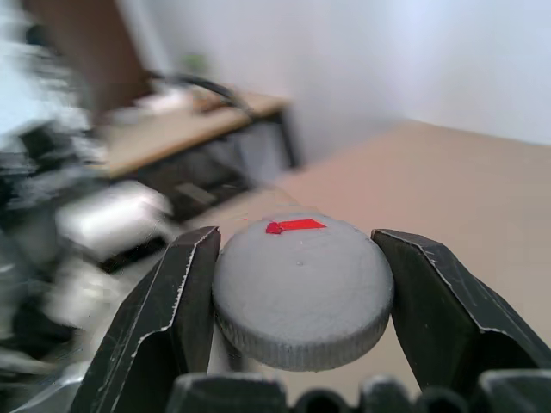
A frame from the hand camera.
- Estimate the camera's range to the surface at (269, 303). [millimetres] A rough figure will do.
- Looks like 77 mm.
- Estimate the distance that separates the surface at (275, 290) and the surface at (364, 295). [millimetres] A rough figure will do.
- That's roughly 20 mm.
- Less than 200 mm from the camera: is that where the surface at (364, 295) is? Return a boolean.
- True
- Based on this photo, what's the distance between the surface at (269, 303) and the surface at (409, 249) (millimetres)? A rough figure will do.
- It's about 36 mm.
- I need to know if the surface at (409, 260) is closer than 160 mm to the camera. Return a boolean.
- True
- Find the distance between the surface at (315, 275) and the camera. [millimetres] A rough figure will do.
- Roughly 83 mm.
